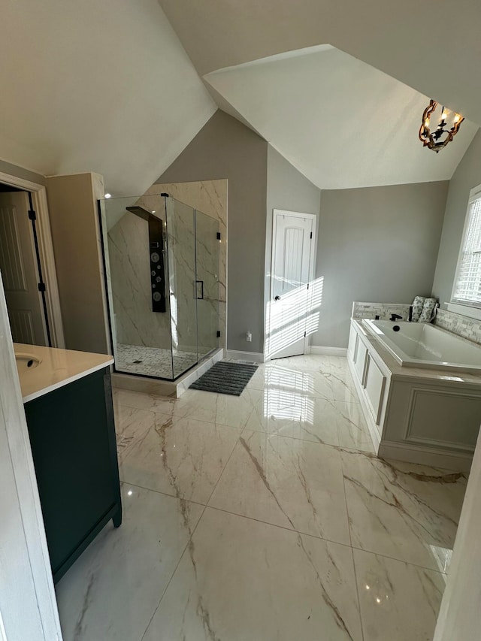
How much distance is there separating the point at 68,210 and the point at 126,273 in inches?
44.8

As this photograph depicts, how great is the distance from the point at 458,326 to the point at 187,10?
3.66 metres

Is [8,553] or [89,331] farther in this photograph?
[89,331]

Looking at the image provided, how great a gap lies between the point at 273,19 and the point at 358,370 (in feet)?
10.2

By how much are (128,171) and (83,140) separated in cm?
68

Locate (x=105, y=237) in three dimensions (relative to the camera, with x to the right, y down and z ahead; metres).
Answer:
(-1.46, -0.89, 2.72)

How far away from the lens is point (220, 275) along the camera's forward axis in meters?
3.63

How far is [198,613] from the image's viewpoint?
961 millimetres

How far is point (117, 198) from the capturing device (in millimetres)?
3117

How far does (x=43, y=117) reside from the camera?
2070 mm

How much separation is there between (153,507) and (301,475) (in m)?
0.90

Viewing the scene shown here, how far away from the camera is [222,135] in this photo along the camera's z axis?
3.25 meters

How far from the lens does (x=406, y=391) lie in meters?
1.71

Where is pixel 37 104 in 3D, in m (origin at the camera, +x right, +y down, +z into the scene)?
(-1.59, -1.69, 1.97)

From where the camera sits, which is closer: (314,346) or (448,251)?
(448,251)

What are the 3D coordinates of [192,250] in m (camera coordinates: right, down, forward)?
(-0.63, -0.92, 3.30)

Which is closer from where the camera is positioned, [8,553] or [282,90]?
[8,553]

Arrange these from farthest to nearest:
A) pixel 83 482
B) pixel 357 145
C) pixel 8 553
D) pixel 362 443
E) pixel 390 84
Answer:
pixel 357 145 → pixel 390 84 → pixel 362 443 → pixel 83 482 → pixel 8 553

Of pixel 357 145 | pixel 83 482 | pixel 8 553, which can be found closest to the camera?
pixel 8 553

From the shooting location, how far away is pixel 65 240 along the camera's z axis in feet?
8.82

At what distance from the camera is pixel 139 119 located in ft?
8.45

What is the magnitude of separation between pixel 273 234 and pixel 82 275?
2.34 meters

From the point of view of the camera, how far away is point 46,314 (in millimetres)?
2797
